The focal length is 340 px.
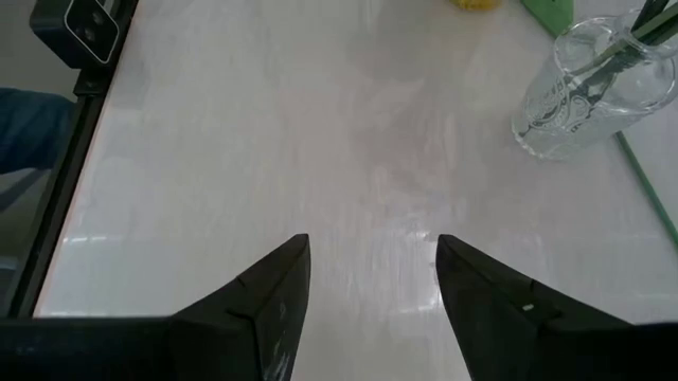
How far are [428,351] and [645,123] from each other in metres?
0.251

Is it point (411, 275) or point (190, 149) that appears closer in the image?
point (411, 275)

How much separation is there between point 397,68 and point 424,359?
22.2 centimetres

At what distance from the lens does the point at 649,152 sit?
25.9 centimetres

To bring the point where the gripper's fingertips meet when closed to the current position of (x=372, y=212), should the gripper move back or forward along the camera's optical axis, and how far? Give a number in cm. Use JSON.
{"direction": "forward", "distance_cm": 13.1}

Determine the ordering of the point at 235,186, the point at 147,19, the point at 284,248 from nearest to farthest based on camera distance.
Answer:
the point at 284,248 → the point at 235,186 → the point at 147,19

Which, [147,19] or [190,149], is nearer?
[190,149]

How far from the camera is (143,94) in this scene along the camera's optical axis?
0.277m

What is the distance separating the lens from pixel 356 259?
0.227 meters

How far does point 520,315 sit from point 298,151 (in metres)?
0.213

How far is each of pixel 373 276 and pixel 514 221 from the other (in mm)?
107

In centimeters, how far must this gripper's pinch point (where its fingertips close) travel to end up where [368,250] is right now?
12.2

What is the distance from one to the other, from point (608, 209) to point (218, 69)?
1.050 feet

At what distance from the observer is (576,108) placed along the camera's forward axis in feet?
0.681

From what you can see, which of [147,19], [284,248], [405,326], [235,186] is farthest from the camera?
[147,19]

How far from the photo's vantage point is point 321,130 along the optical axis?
26.5cm

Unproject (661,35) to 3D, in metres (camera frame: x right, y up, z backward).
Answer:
(0.156, 0.078, -0.167)

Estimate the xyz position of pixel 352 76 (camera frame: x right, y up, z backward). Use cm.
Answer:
(0.7, 9.8, -28.5)

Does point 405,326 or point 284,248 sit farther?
point 405,326

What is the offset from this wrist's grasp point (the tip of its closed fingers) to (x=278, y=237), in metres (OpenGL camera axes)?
(-0.055, -0.012, -0.124)

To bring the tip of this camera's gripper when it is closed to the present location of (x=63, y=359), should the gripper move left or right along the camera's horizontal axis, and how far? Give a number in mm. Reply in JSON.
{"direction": "left", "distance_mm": 40}

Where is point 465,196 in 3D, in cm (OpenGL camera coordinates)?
(8.8, -0.2, -24.5)

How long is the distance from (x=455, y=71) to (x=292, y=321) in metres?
0.268

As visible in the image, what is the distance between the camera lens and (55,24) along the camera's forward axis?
0.233m

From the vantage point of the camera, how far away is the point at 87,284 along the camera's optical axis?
221 millimetres

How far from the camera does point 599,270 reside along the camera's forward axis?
0.225 m

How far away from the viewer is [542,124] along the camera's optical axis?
233mm
